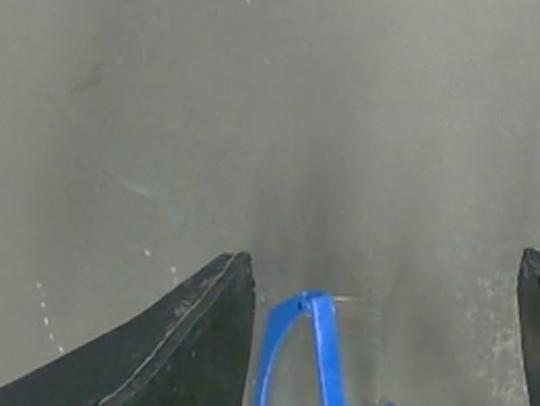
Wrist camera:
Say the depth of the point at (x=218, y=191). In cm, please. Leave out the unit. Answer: 33.8
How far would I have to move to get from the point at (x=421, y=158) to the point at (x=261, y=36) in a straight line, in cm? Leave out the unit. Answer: 8.6
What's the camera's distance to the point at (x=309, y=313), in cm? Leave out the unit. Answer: 33.6
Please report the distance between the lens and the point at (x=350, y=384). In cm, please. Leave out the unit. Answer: 33.9
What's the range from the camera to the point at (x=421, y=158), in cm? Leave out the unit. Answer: 34.6
